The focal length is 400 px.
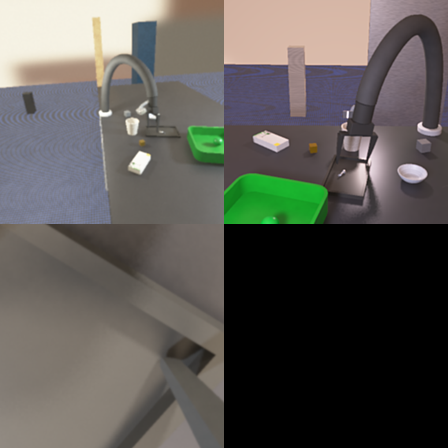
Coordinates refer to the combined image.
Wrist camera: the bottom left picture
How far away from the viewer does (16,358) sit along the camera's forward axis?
14.4 cm

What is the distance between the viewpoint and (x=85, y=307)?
137 millimetres

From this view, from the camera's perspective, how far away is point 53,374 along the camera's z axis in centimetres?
14.7

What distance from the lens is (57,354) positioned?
14.4 cm

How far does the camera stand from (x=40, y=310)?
0.136 meters

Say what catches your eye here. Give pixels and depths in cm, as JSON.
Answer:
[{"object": "tray", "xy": [5, 354], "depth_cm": 14.3}]

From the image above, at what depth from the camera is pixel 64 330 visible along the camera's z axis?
14.0cm

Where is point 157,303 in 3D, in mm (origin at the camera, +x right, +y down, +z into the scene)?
(13, -10, 127)

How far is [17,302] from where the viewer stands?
0.135 metres

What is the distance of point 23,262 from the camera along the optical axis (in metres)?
0.129
